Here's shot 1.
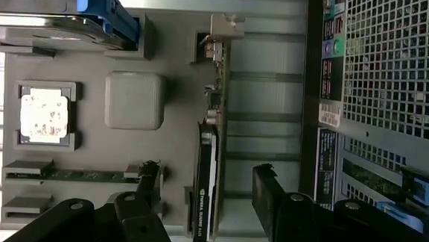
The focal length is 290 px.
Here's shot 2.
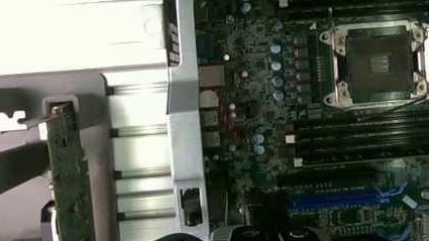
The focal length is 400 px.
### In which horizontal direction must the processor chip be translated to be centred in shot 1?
right

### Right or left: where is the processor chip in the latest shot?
right

